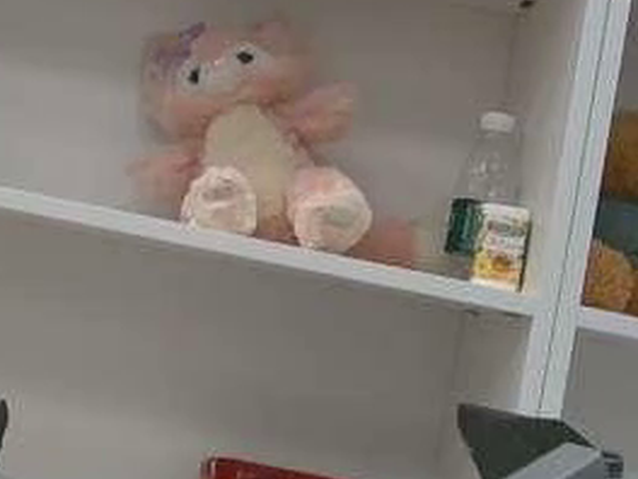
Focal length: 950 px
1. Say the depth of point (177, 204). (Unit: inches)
41.8 in
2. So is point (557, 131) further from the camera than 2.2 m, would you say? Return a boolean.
False
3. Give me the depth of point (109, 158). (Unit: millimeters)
1065 mm
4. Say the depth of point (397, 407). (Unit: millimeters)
1086 mm
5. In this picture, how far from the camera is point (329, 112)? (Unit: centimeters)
97.2 cm
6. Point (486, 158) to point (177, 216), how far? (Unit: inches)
13.5 in
